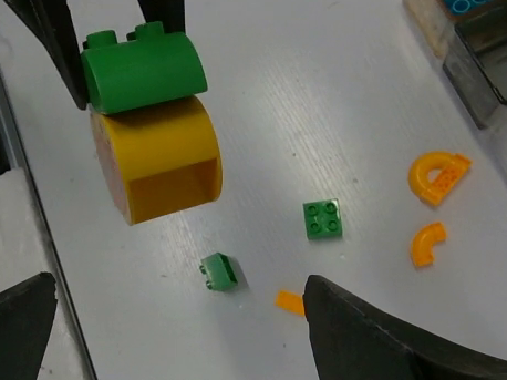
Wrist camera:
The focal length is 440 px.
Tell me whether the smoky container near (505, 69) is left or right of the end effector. Right.
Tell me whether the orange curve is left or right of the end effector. Right.
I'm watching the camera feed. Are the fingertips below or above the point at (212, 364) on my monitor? Above.
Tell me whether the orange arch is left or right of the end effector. Right.
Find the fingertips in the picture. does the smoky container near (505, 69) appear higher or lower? Higher.
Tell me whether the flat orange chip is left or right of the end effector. Right.
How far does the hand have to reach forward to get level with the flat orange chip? 12.8 centimetres.
